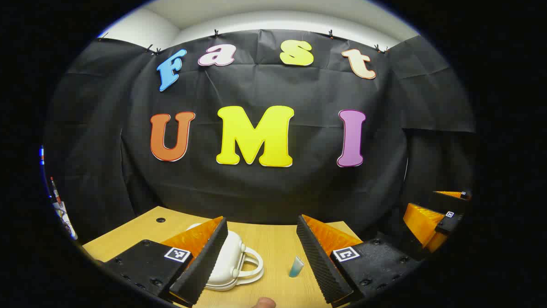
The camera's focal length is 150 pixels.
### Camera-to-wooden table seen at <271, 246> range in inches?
19.0 inches.

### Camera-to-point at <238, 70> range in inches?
24.7 inches.

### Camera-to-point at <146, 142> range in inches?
24.1 inches.

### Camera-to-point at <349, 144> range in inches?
25.9 inches.

